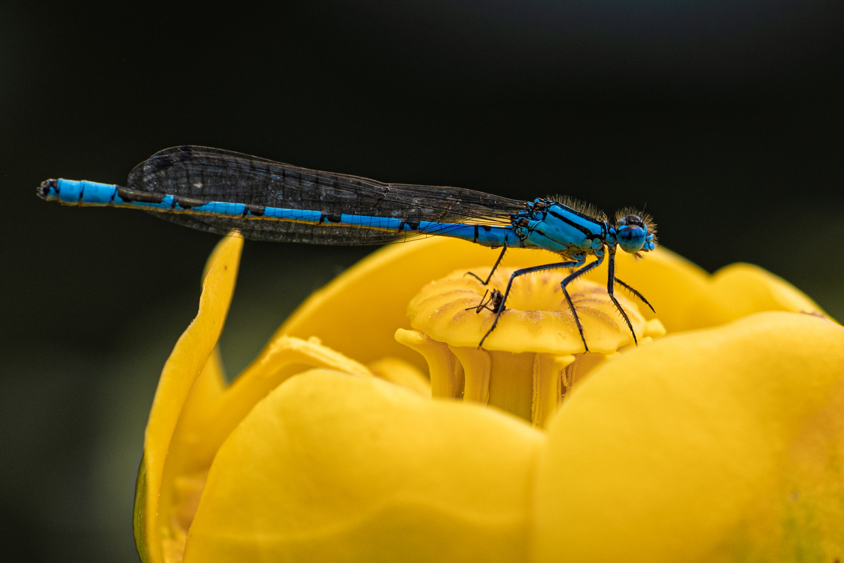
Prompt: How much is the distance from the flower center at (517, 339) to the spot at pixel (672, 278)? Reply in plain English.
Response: I'd say 1.7 centimetres.

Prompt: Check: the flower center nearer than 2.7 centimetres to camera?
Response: no

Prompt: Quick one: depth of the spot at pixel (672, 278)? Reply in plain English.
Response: It's roughly 7.0 centimetres from the lens.

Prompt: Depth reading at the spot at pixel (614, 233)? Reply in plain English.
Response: Around 7.2 centimetres.

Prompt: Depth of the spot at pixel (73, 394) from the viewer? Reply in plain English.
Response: Around 8.5 centimetres.

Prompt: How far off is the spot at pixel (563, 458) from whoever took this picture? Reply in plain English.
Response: Roughly 4.8 centimetres from the viewpoint.

